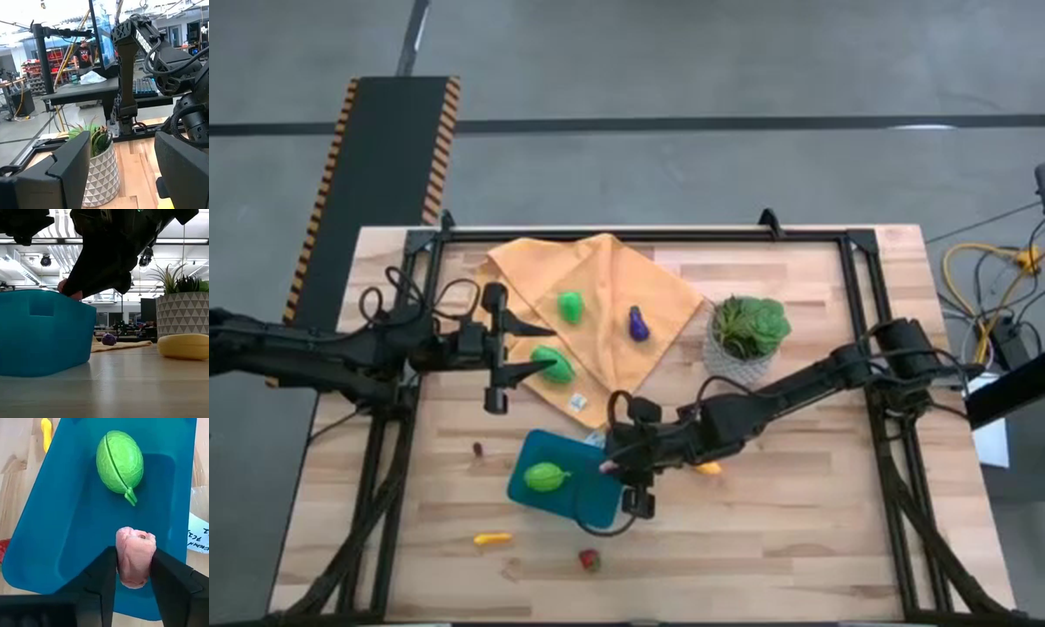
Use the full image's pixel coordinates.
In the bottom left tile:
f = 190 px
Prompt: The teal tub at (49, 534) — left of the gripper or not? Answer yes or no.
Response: yes

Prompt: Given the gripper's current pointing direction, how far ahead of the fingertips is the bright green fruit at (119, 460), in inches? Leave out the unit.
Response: 3.6

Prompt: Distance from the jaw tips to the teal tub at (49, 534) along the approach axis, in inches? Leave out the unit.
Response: 2.7

